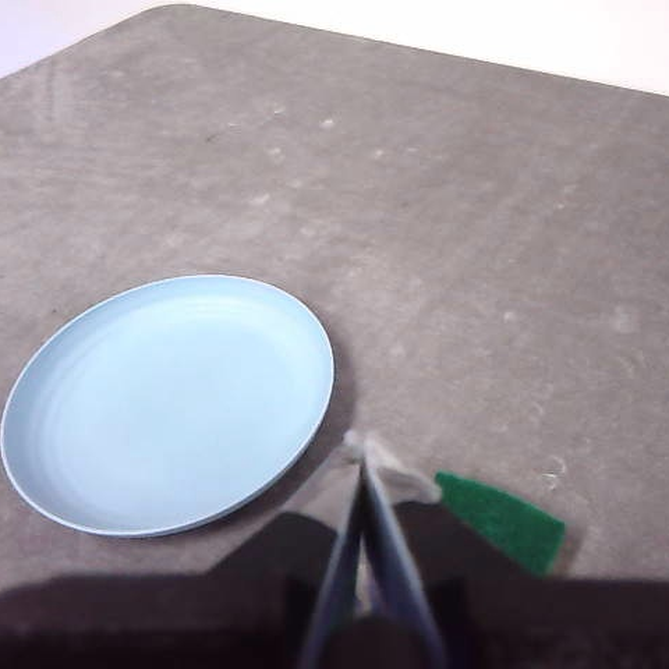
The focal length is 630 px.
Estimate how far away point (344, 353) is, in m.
0.430
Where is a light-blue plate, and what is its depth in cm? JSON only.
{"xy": [162, 410], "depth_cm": 39.9}
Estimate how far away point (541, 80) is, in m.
0.680
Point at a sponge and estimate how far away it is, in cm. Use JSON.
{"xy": [517, 528], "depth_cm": 30.1}
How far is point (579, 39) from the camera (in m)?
0.655
